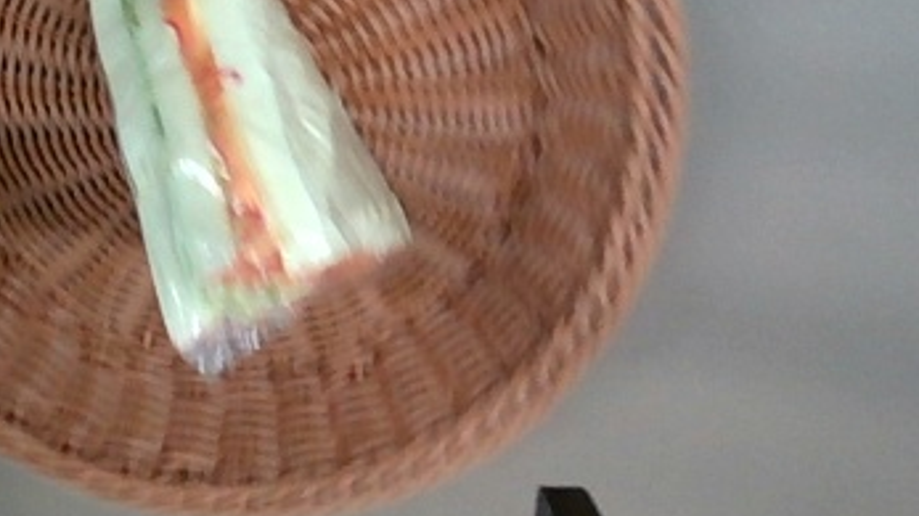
Question: Is the claim 'the sandwich is not on the right side of the photo' correct?
Answer: yes

Question: To bring the sandwich to the middle of the view, should the viewport pan left or right?
Answer: left

